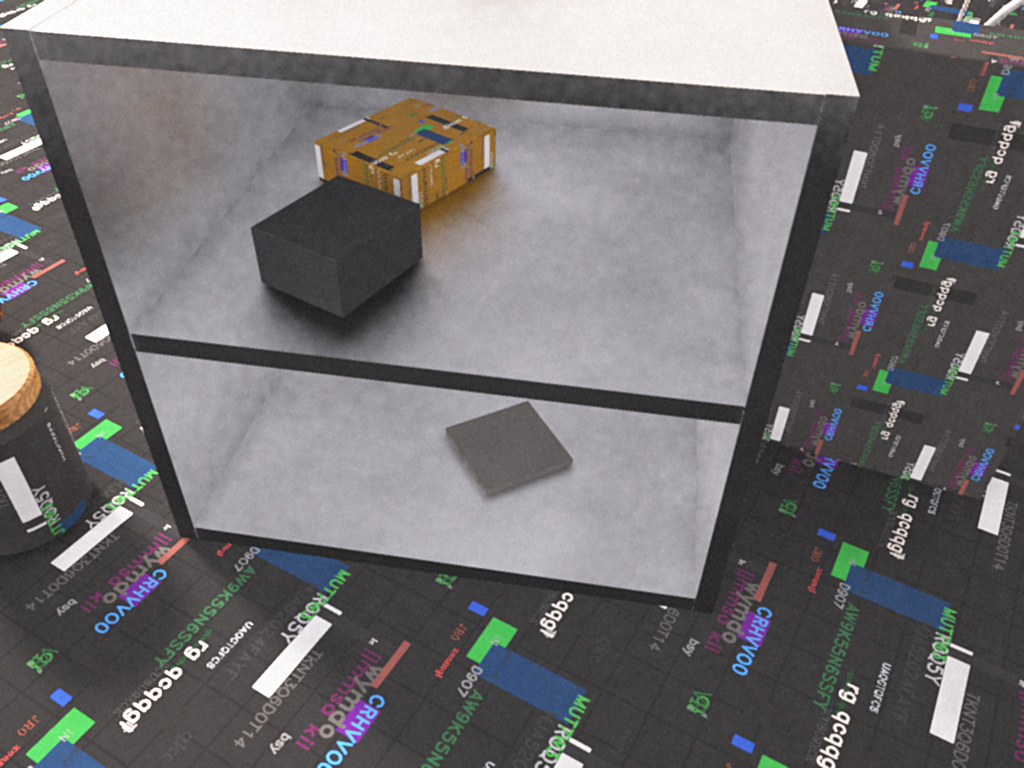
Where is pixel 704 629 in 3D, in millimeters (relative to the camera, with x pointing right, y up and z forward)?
(108, -138, 501)

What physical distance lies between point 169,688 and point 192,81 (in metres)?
0.320

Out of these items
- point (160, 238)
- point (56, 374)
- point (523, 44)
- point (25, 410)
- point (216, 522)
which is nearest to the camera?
point (523, 44)

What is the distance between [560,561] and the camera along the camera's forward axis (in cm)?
52.1

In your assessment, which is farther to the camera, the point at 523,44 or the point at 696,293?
the point at 696,293

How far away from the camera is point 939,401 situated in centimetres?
54.6

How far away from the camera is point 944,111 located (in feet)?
1.459

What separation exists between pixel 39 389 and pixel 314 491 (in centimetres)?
16.6

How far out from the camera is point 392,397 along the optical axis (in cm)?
62.7

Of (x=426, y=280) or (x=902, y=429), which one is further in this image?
(x=902, y=429)

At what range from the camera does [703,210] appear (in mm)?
540

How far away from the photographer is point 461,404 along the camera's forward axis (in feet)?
2.043

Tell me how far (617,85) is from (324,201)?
8.03 inches

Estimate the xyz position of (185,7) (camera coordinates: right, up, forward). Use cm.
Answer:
(-13.4, 15.4, 36.5)

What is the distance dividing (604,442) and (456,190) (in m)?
0.191

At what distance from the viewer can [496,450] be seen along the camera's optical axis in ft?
1.909

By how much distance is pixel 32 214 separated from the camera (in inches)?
32.52
